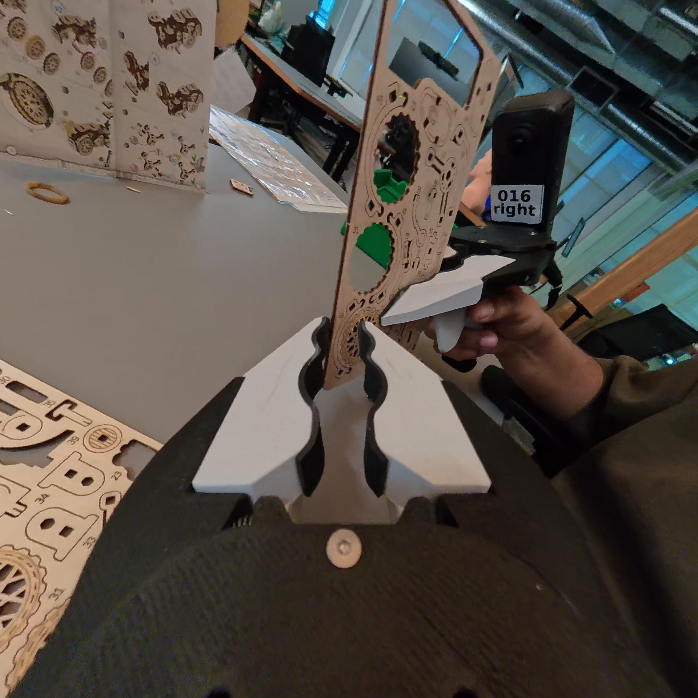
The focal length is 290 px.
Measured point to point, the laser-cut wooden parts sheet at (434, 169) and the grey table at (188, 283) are 7.8 inches apart.
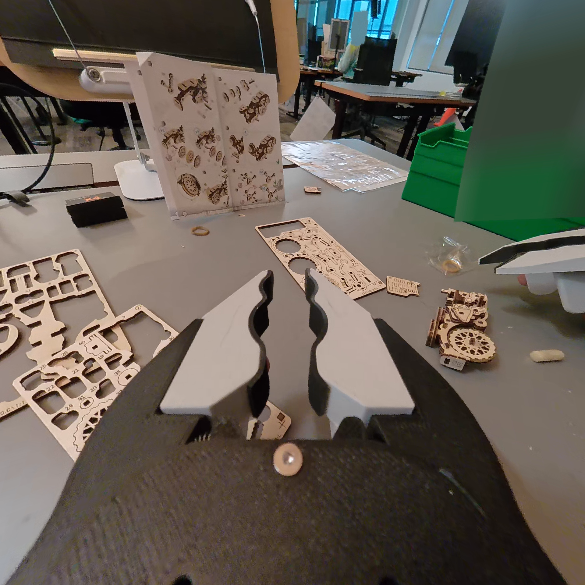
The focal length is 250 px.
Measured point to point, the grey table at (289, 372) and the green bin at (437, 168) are 15.9 inches apart.
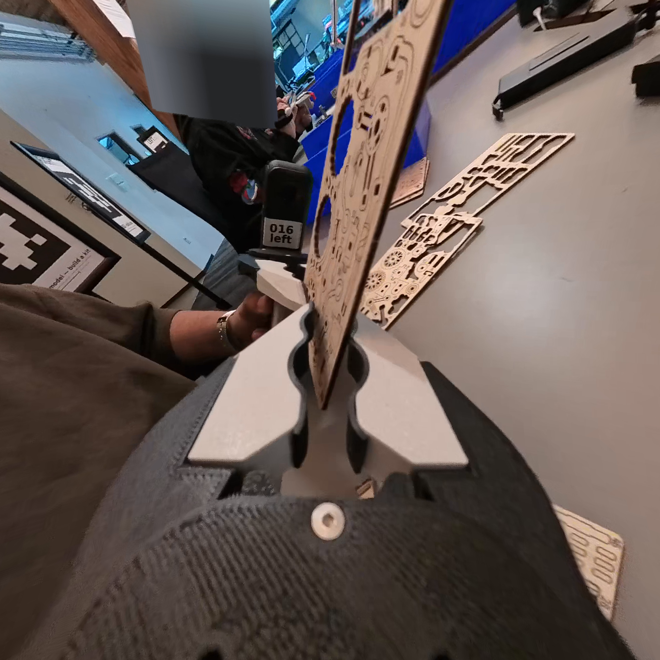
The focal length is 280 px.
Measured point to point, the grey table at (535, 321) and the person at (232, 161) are 43.4 inches apart.
